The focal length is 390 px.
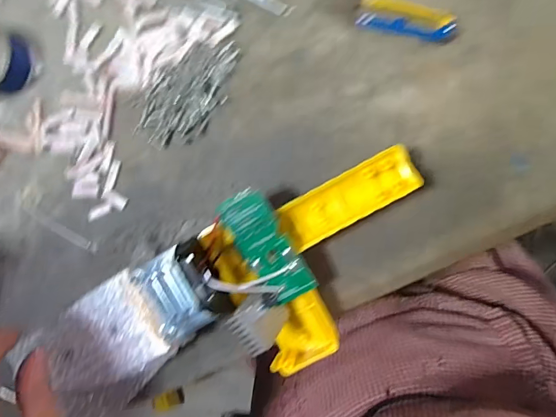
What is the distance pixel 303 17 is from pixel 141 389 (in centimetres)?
30.9

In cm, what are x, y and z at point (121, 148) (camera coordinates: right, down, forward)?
(-12.2, -4.7, 32.1)

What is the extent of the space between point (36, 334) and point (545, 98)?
41.6 cm

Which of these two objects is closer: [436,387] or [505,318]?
[436,387]

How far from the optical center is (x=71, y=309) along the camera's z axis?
30.2 centimetres

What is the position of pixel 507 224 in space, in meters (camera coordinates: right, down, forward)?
(0.164, 0.011, 0.264)

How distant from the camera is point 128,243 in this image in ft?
1.034

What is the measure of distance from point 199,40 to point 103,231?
0.544ft

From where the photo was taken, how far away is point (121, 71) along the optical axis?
0.318 meters

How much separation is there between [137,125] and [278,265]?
0.157 metres

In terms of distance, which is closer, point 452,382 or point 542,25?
point 542,25

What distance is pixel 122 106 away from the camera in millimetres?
317

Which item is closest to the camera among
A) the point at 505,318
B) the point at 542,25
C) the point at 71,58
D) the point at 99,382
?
the point at 542,25

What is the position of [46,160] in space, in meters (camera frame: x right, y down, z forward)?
(-0.185, -0.038, 0.331)

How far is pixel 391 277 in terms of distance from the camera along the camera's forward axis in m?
0.278

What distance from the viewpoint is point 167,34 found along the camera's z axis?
311 mm

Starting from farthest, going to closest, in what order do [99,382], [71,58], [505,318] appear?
[505,318]
[71,58]
[99,382]

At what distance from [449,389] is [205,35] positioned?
367 mm

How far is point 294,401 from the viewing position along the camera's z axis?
0.414 m

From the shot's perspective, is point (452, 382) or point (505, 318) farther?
point (505, 318)

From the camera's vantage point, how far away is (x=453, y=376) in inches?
13.64

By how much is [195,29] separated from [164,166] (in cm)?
10.6

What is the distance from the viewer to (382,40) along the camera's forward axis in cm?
28.0
